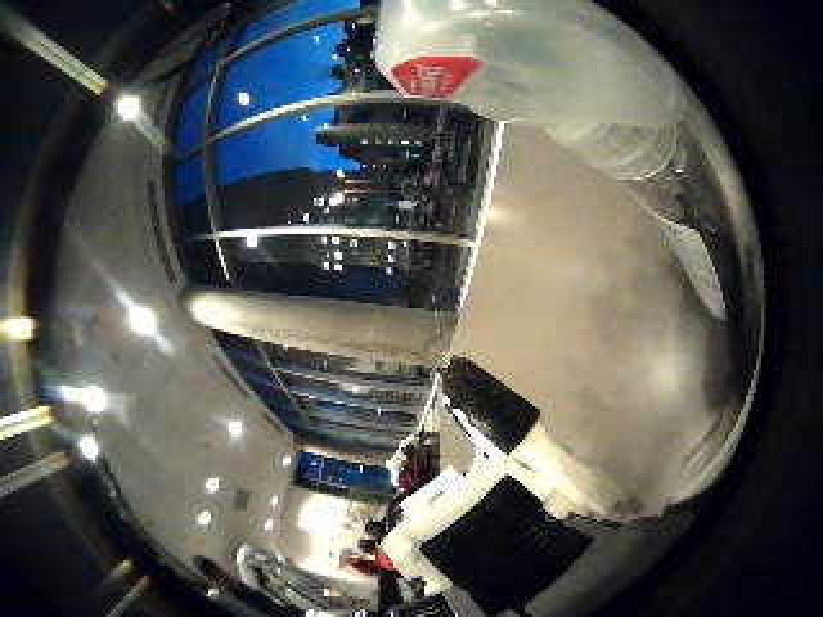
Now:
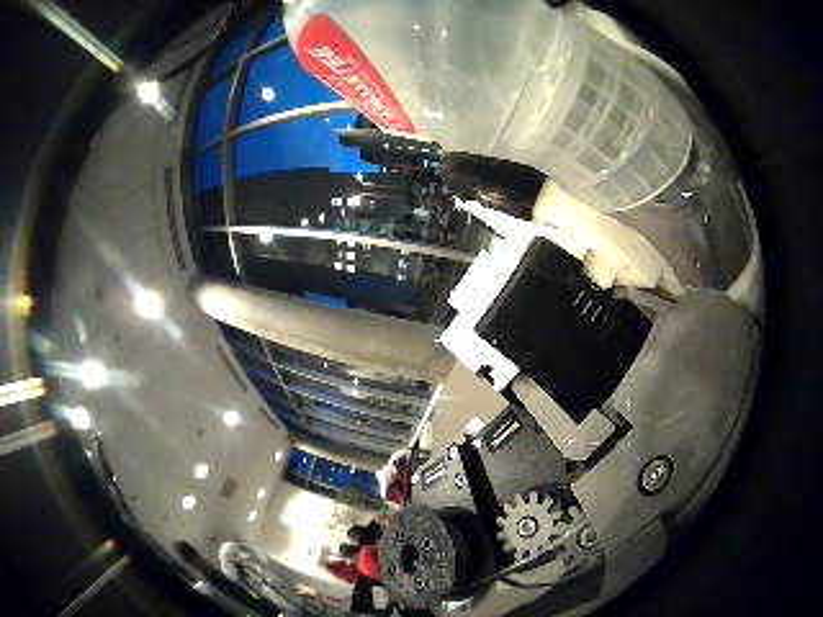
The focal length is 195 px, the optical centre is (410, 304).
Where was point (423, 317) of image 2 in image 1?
[416, 305]
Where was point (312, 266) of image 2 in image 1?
[300, 265]
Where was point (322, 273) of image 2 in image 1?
[311, 272]
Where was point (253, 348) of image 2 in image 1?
[250, 353]
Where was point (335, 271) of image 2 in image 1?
[324, 270]
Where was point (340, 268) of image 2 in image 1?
[328, 267]
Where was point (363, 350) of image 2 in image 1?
[362, 342]
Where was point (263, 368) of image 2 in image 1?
[262, 373]
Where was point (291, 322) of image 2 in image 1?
[286, 322]
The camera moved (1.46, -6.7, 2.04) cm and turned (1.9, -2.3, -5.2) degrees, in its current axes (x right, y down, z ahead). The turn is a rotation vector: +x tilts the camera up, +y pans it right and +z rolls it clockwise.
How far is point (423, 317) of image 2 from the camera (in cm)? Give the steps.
Match in image 1: (416, 305)
Lens distortion: small
Without the rotation = (416, 305) rotated by (-1.9, 2.3, 5.2) degrees = (423, 312)
Shift in y = 312 - 317 = -5 px, too small to triangulate
Estimated depth ~ 379.6 cm
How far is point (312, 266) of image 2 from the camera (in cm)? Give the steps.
Match in image 1: (300, 265)
Lens distortion: too large to triangulate
Estimated depth ~ 328.4 cm
